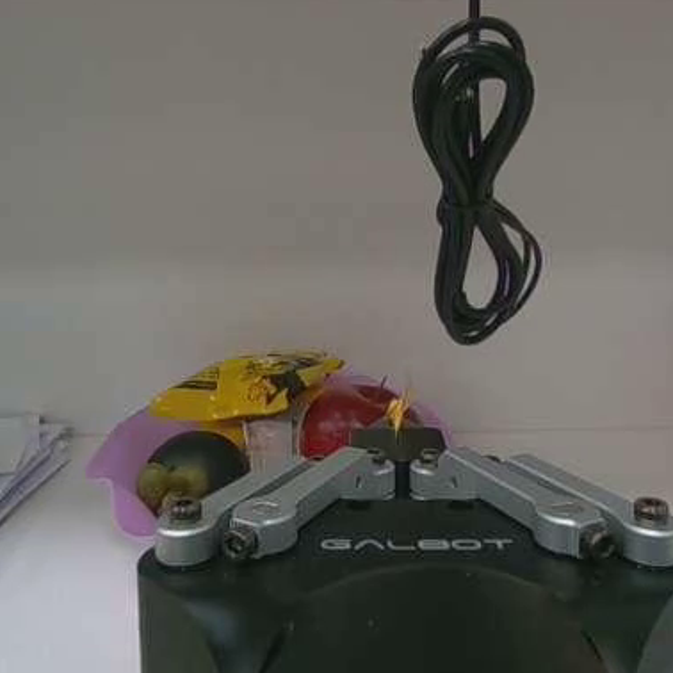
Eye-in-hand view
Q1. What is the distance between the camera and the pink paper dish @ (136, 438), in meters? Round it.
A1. About 0.44 meters

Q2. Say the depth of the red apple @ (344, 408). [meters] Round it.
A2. About 0.42 meters

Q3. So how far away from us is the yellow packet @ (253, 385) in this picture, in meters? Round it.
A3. About 0.43 meters

